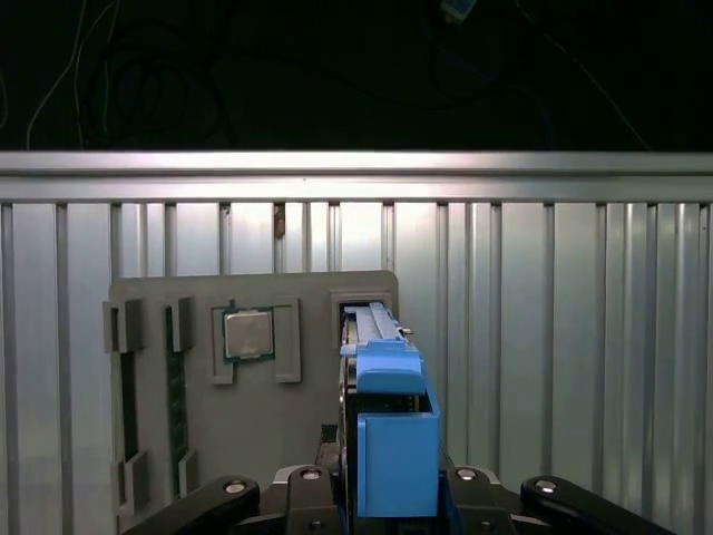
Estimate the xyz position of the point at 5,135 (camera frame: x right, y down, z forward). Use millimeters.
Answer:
(-889, -349, 1102)

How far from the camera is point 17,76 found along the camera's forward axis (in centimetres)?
106.6

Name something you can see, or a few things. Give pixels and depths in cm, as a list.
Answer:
- grey tray (152, 378): 31.6 cm
- disk (389, 428): 10.8 cm
- processor chip (247, 334): 30.8 cm

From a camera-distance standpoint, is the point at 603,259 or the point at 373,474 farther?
the point at 603,259

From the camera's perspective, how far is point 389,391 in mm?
113

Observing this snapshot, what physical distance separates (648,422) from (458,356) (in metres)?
0.156

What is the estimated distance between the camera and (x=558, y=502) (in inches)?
3.99

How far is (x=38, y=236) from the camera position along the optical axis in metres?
0.320

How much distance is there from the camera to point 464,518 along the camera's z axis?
0.091 metres

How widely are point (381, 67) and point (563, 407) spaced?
0.940 m

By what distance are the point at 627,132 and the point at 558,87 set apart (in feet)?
0.675

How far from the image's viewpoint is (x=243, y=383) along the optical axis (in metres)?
0.317

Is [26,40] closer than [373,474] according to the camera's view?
No

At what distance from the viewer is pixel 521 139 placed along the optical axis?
3.488 ft

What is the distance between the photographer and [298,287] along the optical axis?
1.037 feet

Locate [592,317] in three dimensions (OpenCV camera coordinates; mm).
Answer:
(177, 33, 330)

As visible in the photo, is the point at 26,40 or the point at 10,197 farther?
the point at 26,40

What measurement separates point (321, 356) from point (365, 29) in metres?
0.975
